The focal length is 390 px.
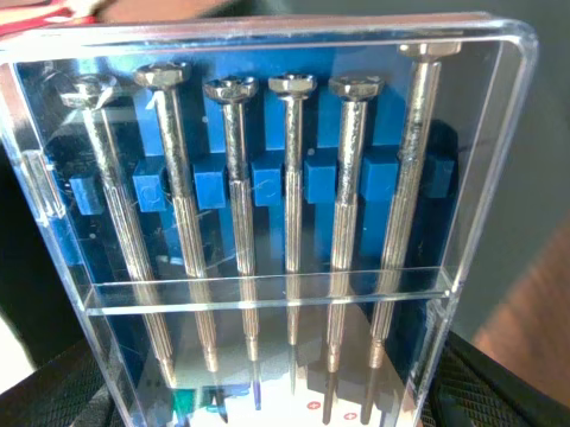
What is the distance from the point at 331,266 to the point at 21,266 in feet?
0.68

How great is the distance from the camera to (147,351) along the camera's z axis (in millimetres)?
75

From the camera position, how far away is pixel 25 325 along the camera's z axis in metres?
0.18

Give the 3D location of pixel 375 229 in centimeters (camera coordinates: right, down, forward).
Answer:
(1.6, 0.3, 6.7)

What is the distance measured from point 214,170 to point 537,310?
0.32 meters

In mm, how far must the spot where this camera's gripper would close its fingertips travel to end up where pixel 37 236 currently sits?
205

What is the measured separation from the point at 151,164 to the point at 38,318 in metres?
0.18

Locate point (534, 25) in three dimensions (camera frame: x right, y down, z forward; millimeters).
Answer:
(170, -128, 268)

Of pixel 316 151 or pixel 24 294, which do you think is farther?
pixel 24 294

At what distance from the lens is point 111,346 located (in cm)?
7.2

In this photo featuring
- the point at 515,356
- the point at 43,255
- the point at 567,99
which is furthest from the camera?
the point at 515,356

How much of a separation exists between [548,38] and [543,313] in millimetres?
198

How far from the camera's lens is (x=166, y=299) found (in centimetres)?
6.9

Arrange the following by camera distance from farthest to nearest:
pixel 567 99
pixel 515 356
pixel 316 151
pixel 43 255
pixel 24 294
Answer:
pixel 515 356 → pixel 567 99 → pixel 43 255 → pixel 24 294 → pixel 316 151

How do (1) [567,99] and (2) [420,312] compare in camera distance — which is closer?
(2) [420,312]

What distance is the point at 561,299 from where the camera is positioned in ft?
0.97

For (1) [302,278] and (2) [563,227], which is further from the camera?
(2) [563,227]

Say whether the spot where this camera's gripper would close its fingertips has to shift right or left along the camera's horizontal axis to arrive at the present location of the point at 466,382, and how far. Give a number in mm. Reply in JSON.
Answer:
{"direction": "right", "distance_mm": 36}

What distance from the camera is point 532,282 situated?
292 mm

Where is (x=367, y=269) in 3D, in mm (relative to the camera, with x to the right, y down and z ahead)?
(15, 10, 70)

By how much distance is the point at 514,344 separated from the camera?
296 millimetres

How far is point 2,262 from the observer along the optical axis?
0.19 metres

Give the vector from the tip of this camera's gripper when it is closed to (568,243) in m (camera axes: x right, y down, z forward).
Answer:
(0.213, -0.012, 0.196)

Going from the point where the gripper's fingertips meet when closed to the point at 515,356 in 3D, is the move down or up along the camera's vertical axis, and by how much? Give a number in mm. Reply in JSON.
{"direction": "down", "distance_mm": 74}

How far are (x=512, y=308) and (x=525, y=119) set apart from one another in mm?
138

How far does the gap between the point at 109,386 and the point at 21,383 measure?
1.8cm

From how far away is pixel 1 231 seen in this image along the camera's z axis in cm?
20.2
